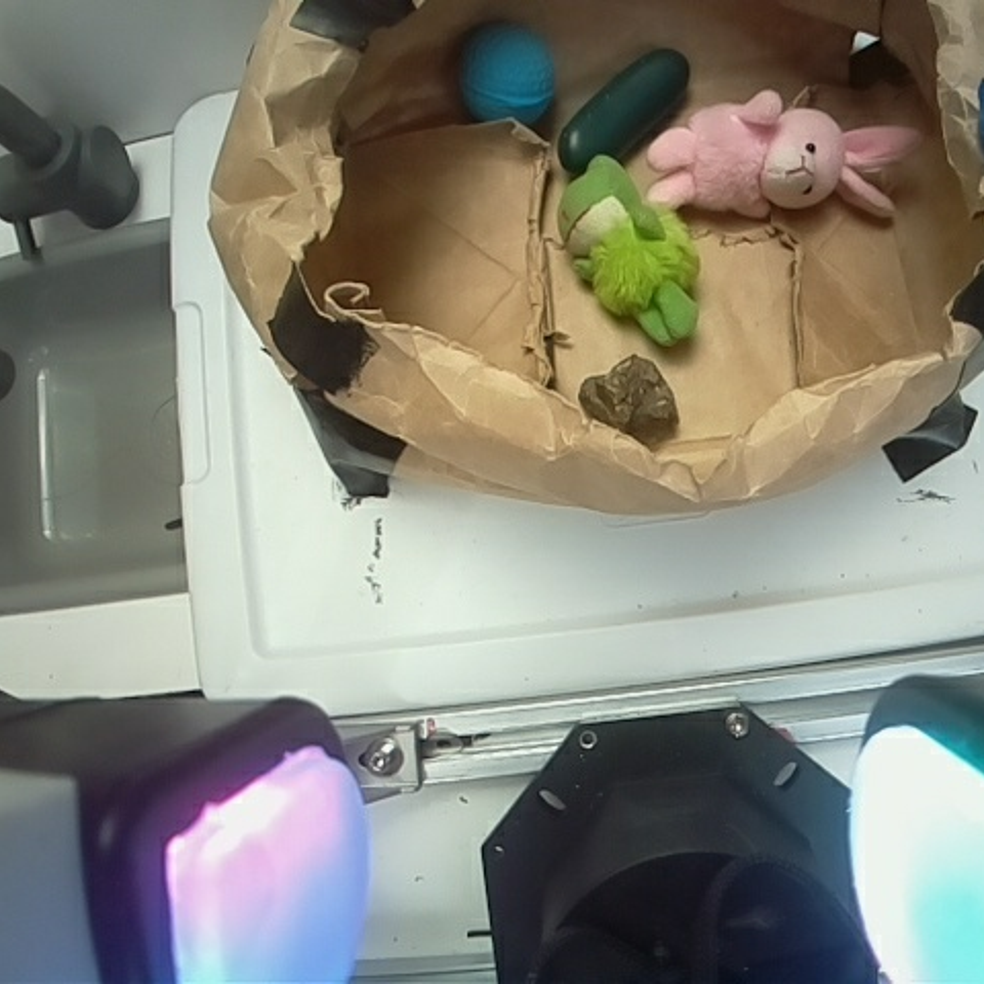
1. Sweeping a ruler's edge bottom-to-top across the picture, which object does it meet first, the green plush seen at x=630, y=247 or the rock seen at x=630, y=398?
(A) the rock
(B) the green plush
(A) the rock
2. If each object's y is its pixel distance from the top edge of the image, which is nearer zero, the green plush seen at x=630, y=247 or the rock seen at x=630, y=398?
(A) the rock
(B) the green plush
(B) the green plush
